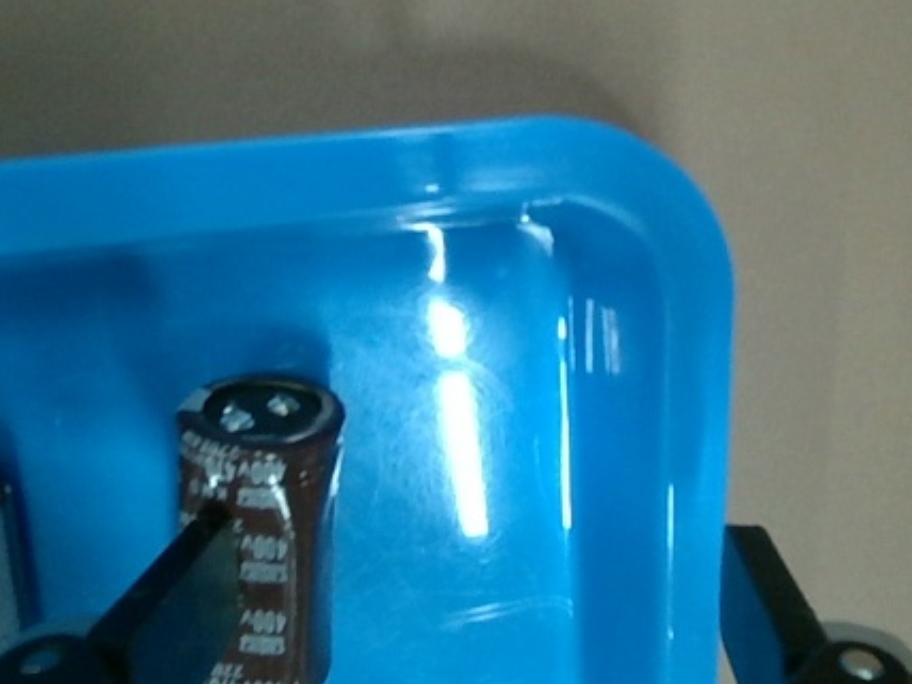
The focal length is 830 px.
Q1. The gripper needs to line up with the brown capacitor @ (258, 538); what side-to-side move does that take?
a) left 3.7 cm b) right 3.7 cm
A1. a

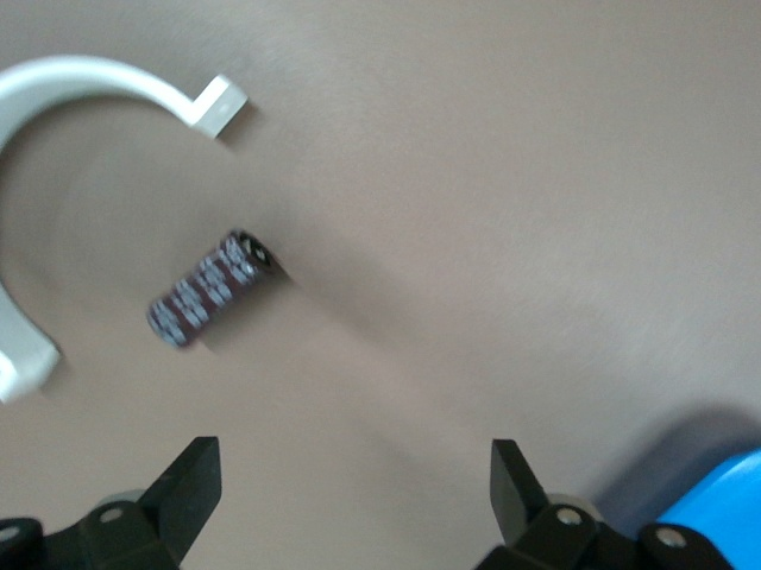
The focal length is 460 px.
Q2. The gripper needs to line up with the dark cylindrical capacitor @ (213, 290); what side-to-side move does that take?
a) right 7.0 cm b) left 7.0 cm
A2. b

